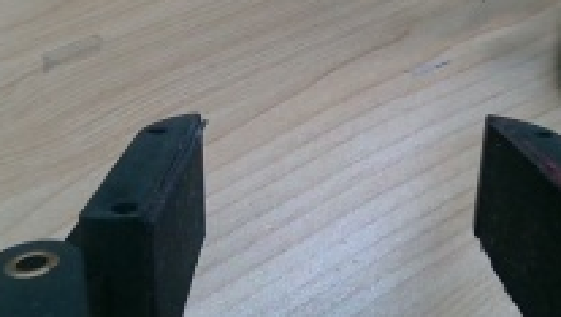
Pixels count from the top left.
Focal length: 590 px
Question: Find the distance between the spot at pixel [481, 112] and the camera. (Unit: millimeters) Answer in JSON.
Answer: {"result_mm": 190}

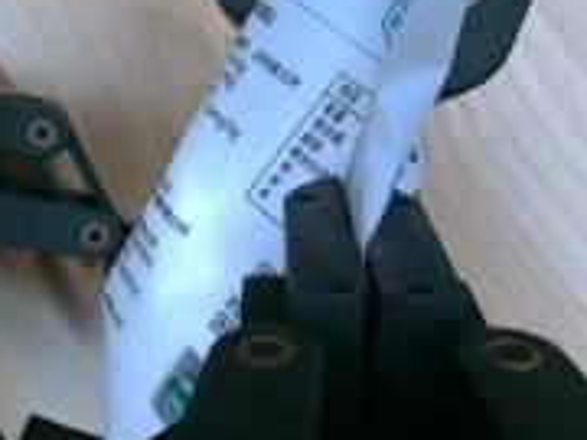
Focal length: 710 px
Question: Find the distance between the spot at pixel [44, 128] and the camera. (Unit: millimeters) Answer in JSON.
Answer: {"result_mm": 133}

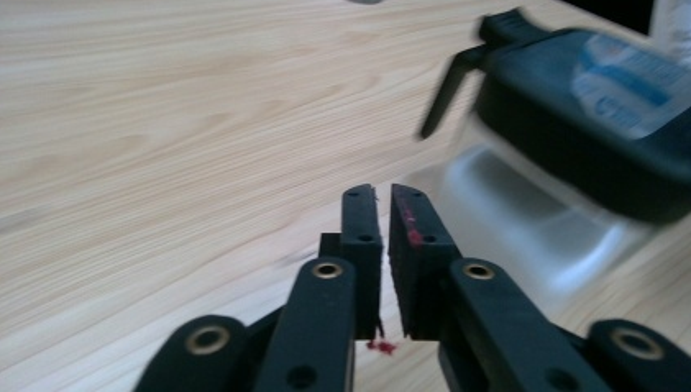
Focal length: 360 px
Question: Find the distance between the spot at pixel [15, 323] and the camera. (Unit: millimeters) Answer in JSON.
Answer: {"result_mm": 128}

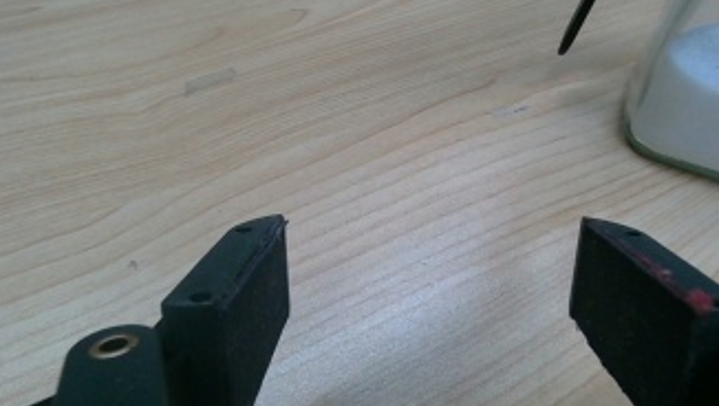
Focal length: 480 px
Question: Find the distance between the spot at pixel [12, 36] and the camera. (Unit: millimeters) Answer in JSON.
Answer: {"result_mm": 232}

